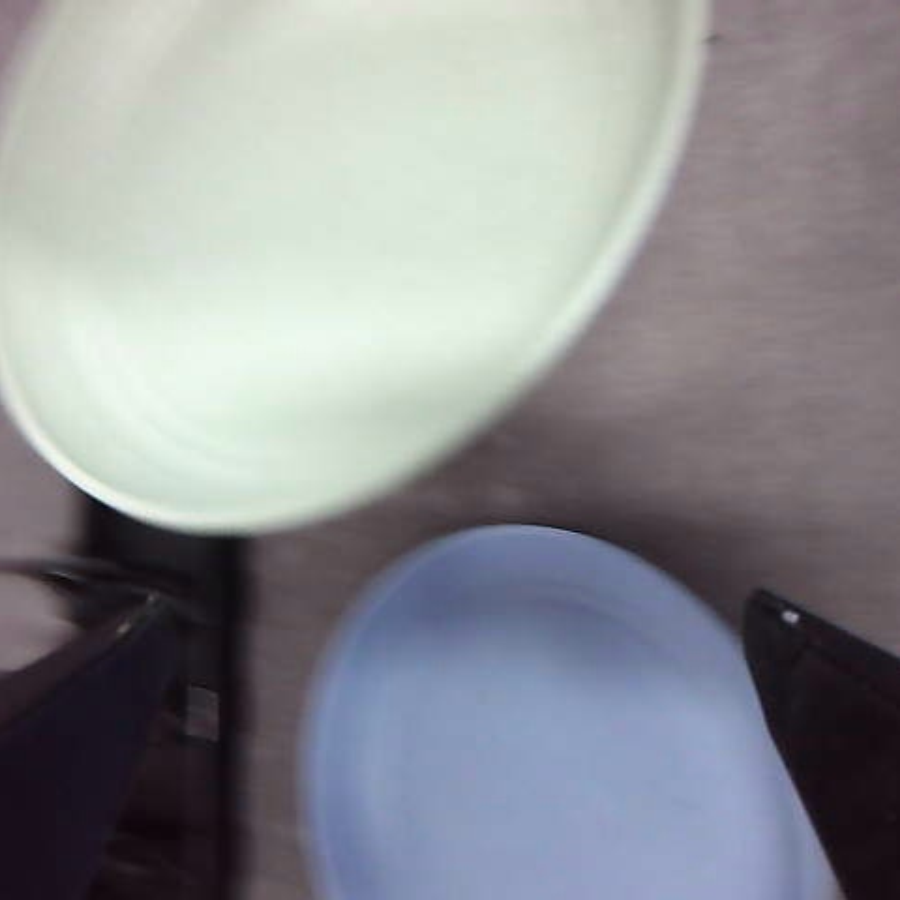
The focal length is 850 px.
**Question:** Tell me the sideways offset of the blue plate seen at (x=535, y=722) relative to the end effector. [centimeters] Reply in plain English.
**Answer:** To be in line with the blue plate seen at (x=535, y=722), the fingertips should slide 2.9 cm right.

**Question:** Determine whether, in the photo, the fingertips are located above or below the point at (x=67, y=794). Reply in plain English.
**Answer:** In the photo, the fingertips are above the point at (x=67, y=794).

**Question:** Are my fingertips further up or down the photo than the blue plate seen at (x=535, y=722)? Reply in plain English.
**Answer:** In the photo, the fingertips appear further up.

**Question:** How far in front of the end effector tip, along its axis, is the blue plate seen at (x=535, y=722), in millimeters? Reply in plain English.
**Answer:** The axial distance from the jaws to the blue plate seen at (x=535, y=722) is 157 mm.

